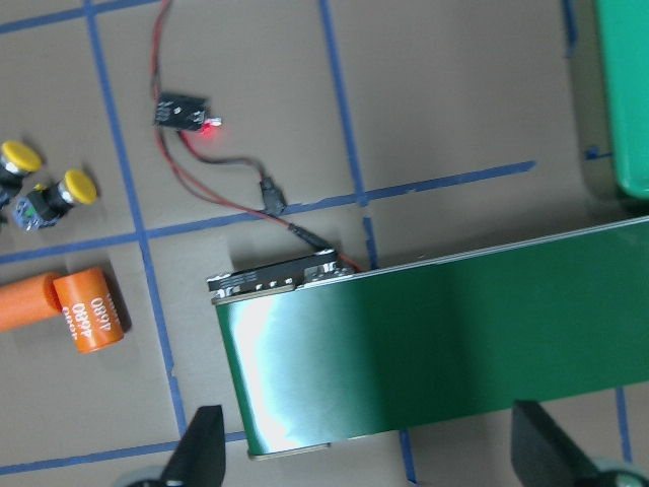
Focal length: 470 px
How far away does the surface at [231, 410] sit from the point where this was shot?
Roughly 526 millimeters.
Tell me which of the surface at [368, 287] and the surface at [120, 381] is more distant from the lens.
The surface at [120, 381].
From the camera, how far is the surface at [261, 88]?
Roughly 491 millimeters.
